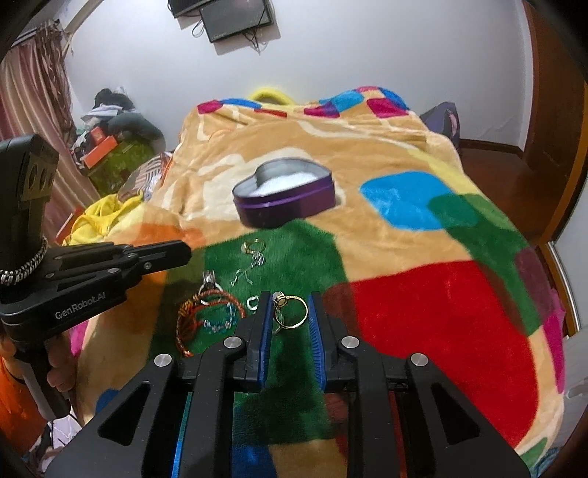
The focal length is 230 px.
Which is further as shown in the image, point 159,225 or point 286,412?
point 159,225

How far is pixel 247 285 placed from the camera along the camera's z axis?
17.3 cm

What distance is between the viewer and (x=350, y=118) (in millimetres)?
595

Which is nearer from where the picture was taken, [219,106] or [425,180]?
[425,180]

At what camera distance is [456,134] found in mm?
933

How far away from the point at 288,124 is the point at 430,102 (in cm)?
136.7

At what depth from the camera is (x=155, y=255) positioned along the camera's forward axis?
0.142m

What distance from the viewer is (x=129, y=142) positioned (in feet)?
4.240

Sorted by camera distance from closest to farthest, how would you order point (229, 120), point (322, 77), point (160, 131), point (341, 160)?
point (341, 160)
point (229, 120)
point (322, 77)
point (160, 131)

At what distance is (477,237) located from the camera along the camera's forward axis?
6.03 inches

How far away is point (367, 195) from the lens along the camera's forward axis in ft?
0.739

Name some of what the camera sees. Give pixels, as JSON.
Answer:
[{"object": "silver ring", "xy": [208, 281]}]

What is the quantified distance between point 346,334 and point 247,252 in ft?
0.440

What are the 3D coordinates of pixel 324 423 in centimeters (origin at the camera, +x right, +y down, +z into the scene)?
(2.0, 9.6, 9.2)

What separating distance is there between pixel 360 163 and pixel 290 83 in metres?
1.265

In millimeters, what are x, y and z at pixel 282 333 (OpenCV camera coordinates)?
(-3, 58, 137)

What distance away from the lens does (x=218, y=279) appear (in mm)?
185

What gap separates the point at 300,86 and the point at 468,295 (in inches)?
57.61
